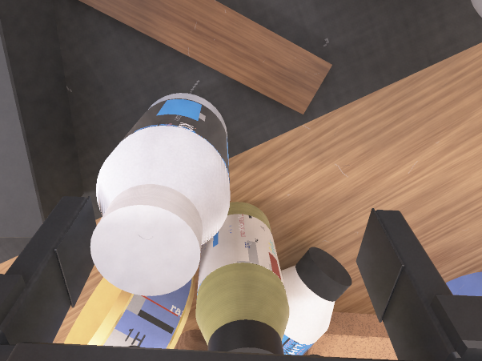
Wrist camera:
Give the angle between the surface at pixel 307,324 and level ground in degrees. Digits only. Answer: 25
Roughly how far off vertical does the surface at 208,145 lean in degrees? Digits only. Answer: 0
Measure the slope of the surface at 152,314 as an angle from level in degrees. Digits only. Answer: 51
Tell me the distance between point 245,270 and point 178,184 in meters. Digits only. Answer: 0.065
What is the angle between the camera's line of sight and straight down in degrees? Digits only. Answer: 24
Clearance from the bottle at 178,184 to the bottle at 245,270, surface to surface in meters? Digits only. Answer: 0.023
